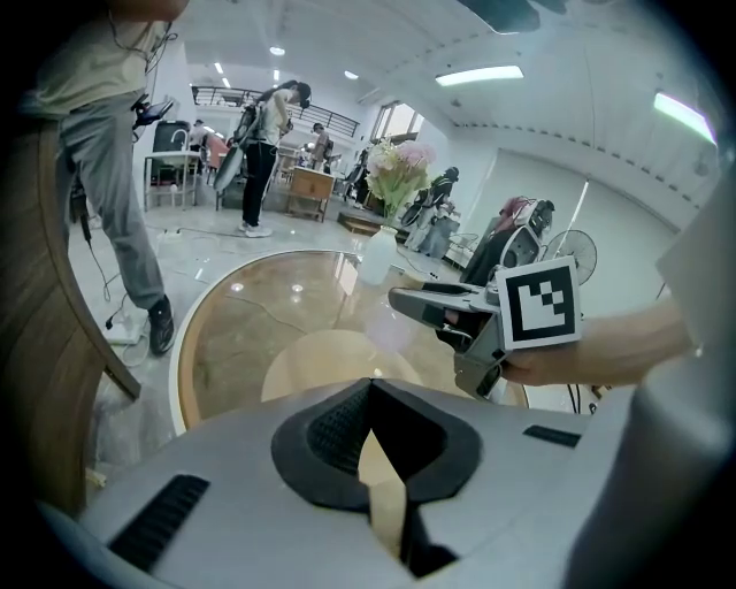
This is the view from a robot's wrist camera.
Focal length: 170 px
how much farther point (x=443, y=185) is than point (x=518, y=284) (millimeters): 2228
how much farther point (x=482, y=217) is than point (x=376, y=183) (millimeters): 2432
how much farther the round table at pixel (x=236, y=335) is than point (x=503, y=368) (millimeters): 52
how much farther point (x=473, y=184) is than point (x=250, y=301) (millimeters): 2424
